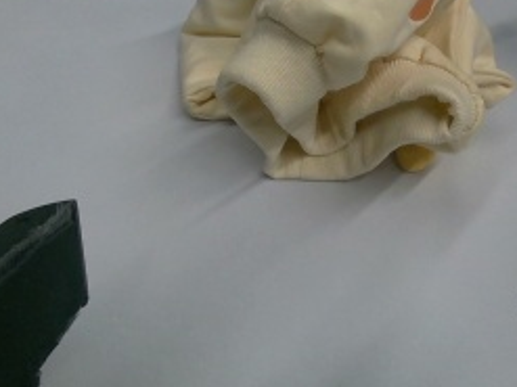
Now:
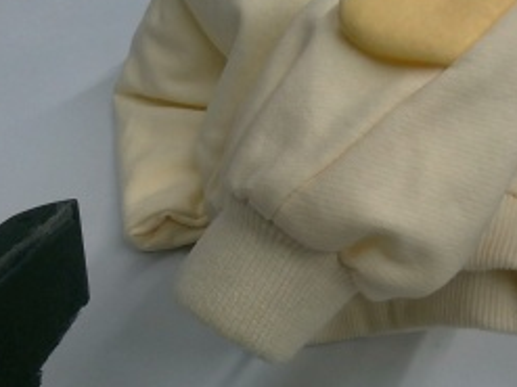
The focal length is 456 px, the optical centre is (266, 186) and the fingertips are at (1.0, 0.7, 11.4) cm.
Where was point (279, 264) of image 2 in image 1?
[281, 48]
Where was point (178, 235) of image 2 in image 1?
[219, 109]
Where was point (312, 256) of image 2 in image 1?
[300, 44]
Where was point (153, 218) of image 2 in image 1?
[204, 91]
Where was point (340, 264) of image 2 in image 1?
[316, 54]
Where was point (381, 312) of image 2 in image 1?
[356, 157]
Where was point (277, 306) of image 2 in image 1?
[278, 71]
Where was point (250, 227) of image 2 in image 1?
[267, 30]
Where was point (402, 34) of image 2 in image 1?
out of view
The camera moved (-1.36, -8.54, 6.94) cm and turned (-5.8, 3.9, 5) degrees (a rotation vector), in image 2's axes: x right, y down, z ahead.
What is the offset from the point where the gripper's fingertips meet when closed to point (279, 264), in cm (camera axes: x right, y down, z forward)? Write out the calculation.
Match in image 1: (281, 48)
Lens distortion: small
Without the rotation = (281, 48) rotated by (5.8, -3.9, -5) degrees = (235, -4)
Parallax in y = -4 - 264 = -268 px
Pixels from centre = -4 - 186 = -190 px
Depth = (focal length × move down - pixels from centre × move ahead) / parallax = (456 × (-8.54) - (-190) × 6.94) / (-268) = (-3894.24 - (-1318.6)) / (-268) = -2575.64 / (-268) = 9.6 cm
Right of the camera = (x - centre x) × depth / focal length = (279 - 266) × 9.6 / 456 = 0.3 cm
Down from the camera = (y - centre y) × depth / focal length = (264 - 186) × 9.6 / 456 = 1.6 cm
From the fingertips = (right, down, depth) - fingertips = (0.3, 1.6, 9.6) - (1.0, 0.7, 11.4) = (-0.7, 0.9, -1.8) cm
Would closing now pinch that exact spot? yes
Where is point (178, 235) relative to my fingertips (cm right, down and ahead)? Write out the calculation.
Match in image 1: (219, 109)
Lens distortion: small
Without the rotation = (219, 109) rotated by (5.8, -3.9, -5) degrees = (177, 66)
Parallax in y = 66 - 235 = -169 px
Pixels from centre = 66 - 186 = -120 px
Depth = (focal length × move down - pixels from centre × move ahead) / parallax = (456 × (-8.54) - (-120) × 6.94) / (-169) = (-3894.24 - (-832.8)) / (-169) = -3061.44 / (-169) = 18.1 cm
Right of the camera = (x - centre x) × depth / focal length = (178 - 266) × 18.1 / 456 = -3.5 cm
Down from the camera = (y - centre y) × depth / focal length = (235 - 186) × 18.1 / 456 = 1.9 cm
From the fingertips = (right, down, depth) - fingertips = (-3.5, 1.9, 18.1) - (1.0, 0.7, 11.4) = (-4.5, 1.2, 6.7) cm
Would closing now pinch that exact spot? no
